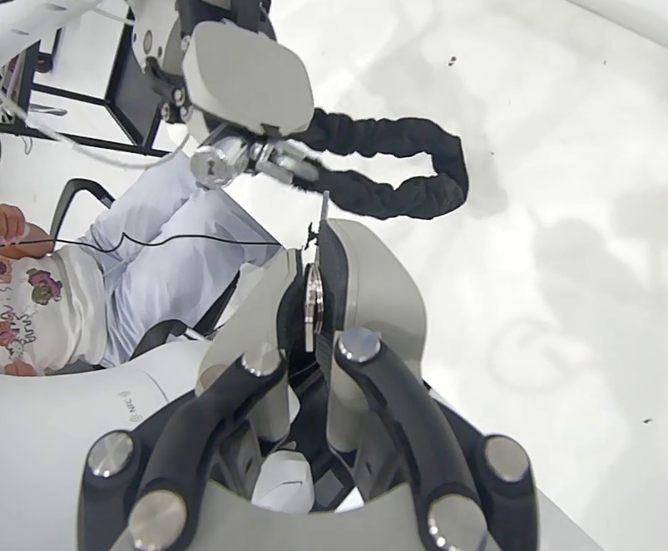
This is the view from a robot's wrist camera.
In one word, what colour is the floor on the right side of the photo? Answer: White
For this image, determine the depth of the surface at (559, 492). No need to be exact. Answer: 37 cm
Which is the closer of the two, the surface at (437, 59) or the surface at (293, 171)? Answer: the surface at (293, 171)
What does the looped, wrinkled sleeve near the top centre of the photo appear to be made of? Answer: Fabric
The spot located at (210, 165) or the surface at (584, 269), which one's closer? Answer: the spot located at (210, 165)
Estimate the distance from the camera to the surface at (96, 102). No need to be exact. Answer: 122 cm
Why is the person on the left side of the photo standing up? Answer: The person is not standing but seated on a chair.
